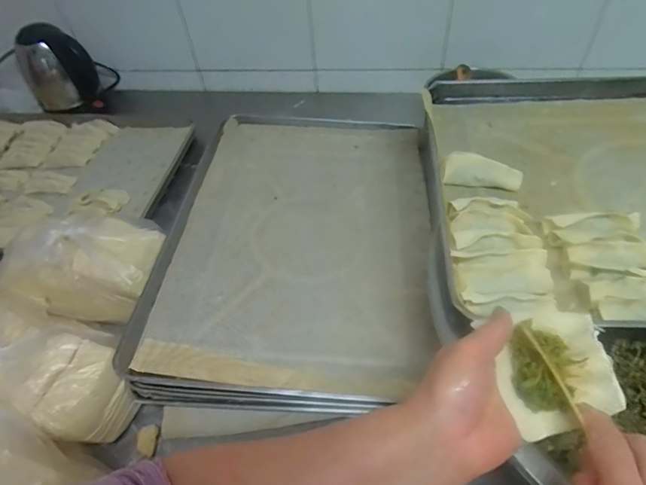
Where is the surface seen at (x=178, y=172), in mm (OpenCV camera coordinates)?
(-301, -146, 883)

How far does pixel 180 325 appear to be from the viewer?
1.836ft

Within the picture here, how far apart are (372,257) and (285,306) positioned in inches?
6.33

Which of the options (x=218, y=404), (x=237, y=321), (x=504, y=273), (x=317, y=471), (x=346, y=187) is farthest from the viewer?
(x=346, y=187)

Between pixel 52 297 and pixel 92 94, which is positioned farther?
pixel 92 94

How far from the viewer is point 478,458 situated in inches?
11.11

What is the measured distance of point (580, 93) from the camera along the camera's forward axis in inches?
25.95

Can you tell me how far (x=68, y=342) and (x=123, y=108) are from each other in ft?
2.46

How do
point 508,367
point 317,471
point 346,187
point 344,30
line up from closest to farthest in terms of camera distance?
point 317,471 < point 508,367 < point 346,187 < point 344,30

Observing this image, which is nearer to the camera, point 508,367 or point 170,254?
point 508,367

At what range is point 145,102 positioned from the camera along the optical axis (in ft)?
3.49

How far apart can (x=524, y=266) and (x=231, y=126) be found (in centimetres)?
61.1

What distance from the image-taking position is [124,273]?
1.877 feet

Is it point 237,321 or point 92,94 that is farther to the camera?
point 92,94

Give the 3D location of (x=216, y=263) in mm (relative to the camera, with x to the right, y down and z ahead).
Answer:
(-160, 32, 636)

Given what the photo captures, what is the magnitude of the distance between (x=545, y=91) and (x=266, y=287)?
52.9 centimetres

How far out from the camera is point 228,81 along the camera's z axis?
3.559 ft

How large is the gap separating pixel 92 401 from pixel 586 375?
50.1 centimetres

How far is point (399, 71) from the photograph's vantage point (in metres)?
1.04

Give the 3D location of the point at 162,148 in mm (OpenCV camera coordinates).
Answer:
(-343, -200, 907)

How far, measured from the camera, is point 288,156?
812 mm

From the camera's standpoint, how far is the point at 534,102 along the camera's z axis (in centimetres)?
65.5

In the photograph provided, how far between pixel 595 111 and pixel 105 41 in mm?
1055
